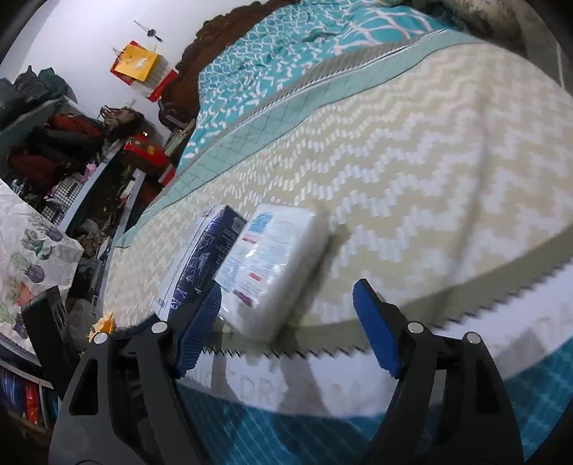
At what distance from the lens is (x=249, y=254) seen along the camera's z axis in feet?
0.488

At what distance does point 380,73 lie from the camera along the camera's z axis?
9.42 inches

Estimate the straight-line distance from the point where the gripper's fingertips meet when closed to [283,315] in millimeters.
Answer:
24

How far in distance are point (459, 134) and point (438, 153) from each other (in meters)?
0.030

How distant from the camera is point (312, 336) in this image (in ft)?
0.420

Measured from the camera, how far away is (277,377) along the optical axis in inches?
4.89

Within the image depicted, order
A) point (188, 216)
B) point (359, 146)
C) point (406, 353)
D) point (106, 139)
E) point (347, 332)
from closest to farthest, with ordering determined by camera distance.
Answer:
point (406, 353), point (347, 332), point (359, 146), point (188, 216), point (106, 139)

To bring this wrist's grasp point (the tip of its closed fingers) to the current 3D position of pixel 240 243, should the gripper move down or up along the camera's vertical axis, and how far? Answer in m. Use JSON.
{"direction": "up", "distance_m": 0.027}

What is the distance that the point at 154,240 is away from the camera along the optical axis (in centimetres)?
40.6

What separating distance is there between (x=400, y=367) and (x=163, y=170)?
2112 mm

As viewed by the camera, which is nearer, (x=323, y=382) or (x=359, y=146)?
(x=323, y=382)

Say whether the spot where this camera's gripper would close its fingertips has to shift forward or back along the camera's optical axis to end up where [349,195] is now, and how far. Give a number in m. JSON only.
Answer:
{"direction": "forward", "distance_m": 0.042}

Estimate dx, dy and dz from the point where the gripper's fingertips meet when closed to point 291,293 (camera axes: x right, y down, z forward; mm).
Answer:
(2, 6, 12)

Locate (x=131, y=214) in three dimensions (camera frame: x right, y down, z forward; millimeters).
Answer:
(-1150, -115, 1349)

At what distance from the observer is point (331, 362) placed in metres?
0.111

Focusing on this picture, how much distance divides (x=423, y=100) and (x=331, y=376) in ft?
0.835

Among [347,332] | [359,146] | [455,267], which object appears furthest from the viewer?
[359,146]

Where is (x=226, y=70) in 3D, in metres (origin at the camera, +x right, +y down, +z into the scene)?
(-0.440, -1.176, 1.279)

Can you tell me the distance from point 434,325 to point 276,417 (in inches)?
4.47

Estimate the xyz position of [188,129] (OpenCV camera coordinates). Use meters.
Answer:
(-0.843, -0.873, 1.645)

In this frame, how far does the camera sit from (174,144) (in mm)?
1669

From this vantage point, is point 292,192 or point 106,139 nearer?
point 292,192

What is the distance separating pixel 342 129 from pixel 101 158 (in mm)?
1954

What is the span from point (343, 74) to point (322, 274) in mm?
323

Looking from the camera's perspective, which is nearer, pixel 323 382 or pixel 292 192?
pixel 323 382

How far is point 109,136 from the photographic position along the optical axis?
1333 mm

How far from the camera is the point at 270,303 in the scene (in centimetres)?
13.3
